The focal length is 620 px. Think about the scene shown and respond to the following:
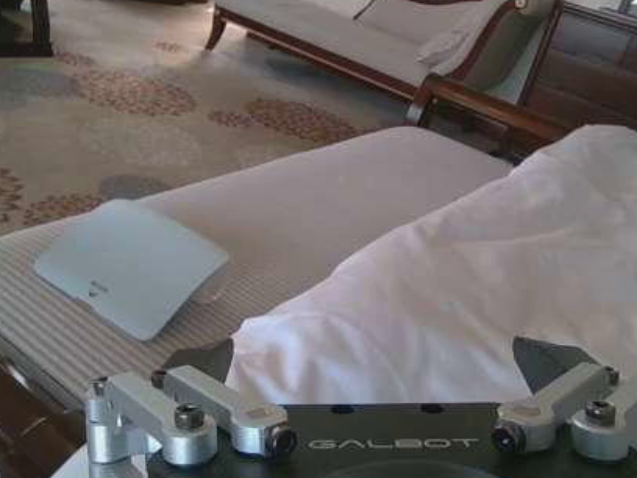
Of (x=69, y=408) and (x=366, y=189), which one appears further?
(x=366, y=189)

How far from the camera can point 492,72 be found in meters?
3.110

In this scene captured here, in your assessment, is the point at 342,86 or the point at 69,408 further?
the point at 342,86

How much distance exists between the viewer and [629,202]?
1.042 meters

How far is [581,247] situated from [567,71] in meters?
2.511

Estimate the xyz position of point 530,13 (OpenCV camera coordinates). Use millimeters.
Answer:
(985, -1051, 2775)

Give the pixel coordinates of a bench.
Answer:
[308, 202]

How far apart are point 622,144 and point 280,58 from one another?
286.3 centimetres

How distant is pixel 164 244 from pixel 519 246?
418mm

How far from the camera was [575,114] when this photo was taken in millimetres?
2983

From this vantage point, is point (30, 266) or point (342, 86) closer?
point (30, 266)

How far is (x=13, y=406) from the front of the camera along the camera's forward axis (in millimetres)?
396

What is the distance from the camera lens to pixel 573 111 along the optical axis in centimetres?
298.1

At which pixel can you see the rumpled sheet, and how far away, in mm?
(590, 250), 763 mm

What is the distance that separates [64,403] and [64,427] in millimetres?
35

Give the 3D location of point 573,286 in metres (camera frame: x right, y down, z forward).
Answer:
(0.284, 0.053, 0.675)

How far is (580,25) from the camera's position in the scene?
9.401 feet

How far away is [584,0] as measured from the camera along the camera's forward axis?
320.1 cm

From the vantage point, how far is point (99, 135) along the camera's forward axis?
7.276 ft
